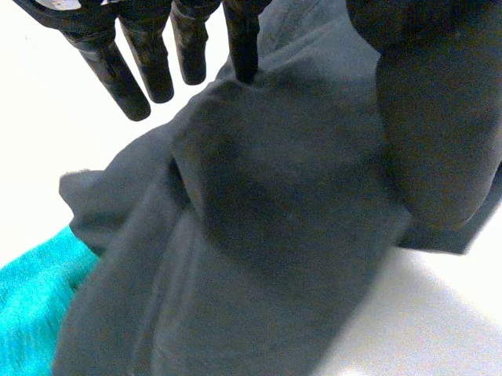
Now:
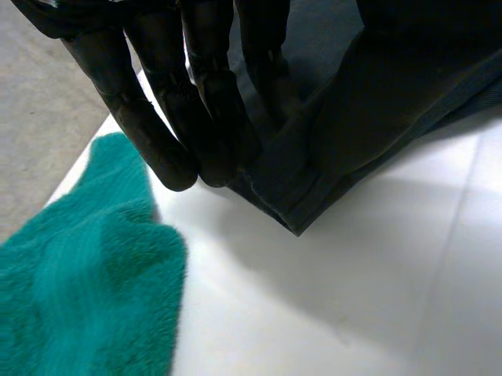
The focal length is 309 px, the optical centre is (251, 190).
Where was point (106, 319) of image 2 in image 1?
[38, 361]
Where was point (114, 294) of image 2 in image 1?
[48, 343]
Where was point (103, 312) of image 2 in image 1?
[37, 355]
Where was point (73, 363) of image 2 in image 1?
out of view
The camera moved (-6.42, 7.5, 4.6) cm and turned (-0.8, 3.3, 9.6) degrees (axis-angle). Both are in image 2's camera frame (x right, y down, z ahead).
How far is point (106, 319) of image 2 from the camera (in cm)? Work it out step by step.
Same point in image 1: (38, 361)
Lens distortion: small
Without the rotation = (38, 361) rotated by (0.8, -3.3, -9.6) degrees = (46, 398)
Parallax in y = 398 - 319 = 79 px
Pixels from centre = 398 - 190 = 208 px
Depth = (focal length · move down - pixels from centre · move ahead) / parallax = (309 · 7.5 - 208 · 4.6) / 79 = (2317.5 - 956.8) / 79 = 1360.7 / 79 = 17.2 cm
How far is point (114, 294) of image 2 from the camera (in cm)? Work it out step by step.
Same point in image 1: (48, 343)
Lens distortion: small
Without the rotation = (48, 343) rotated by (0.8, -3.3, -9.6) degrees = (53, 377)
Parallax in y = 377 - 294 = 83 px
Pixels from centre = 377 - 190 = 187 px
Depth = (focal length · move down - pixels from centre · move ahead) / parallax = (309 · 7.5 - 187 · 4.6) / 83 = (2317.5 - 860.2) / 83 = 1457.3 / 83 = 17.6 cm
